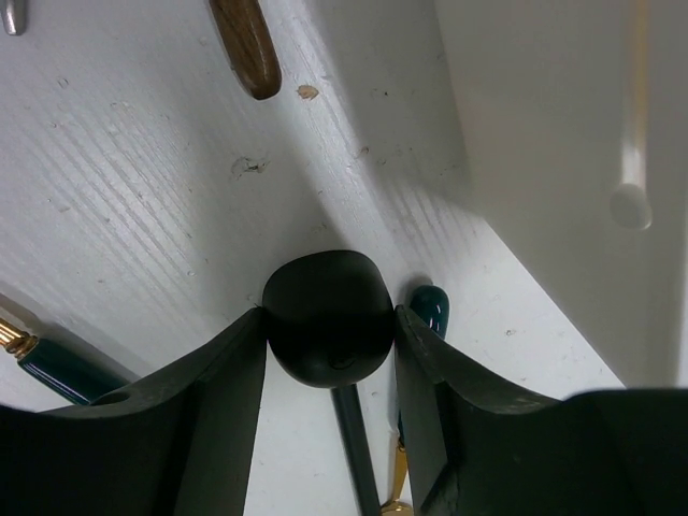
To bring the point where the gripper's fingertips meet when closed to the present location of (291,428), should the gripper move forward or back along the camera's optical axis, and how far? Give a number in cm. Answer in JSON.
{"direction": "forward", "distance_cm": 3.1}

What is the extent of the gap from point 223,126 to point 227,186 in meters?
0.018

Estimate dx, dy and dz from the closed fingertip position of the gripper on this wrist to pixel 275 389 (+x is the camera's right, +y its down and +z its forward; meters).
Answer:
(-0.023, 0.032, 0.019)

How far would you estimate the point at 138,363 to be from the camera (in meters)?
0.149

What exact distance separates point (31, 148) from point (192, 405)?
8.7 cm

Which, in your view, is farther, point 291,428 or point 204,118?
point 291,428

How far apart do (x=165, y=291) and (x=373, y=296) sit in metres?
0.068

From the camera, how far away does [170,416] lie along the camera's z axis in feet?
0.212

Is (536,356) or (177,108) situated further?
(536,356)

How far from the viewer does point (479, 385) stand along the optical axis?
79 millimetres

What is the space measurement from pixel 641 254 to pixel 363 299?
3.18 inches

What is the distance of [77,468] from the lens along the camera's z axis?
0.048 meters

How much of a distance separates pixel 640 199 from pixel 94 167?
0.127 meters

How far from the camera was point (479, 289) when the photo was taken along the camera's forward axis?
6.51 inches

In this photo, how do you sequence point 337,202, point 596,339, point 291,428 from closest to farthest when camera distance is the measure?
point 596,339, point 337,202, point 291,428

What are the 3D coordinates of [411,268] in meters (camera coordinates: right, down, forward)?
(0.024, 0.003, 0.154)

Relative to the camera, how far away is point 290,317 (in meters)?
0.133

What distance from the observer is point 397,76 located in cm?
12.2

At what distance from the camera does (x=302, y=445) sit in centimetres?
18.6

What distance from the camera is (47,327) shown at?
0.135 metres

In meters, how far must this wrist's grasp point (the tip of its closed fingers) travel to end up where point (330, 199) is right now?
0.041

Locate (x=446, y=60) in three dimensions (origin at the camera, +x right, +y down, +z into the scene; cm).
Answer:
(2.9, -5.8, 12.2)

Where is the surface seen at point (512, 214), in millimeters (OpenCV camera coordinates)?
(46, -13, 117)

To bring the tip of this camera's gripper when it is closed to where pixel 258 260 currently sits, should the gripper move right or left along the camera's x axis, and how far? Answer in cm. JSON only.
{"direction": "left", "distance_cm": 2.4}

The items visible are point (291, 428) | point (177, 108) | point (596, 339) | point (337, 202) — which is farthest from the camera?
point (291, 428)

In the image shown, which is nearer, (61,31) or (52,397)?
(61,31)

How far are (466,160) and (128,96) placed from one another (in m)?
0.101
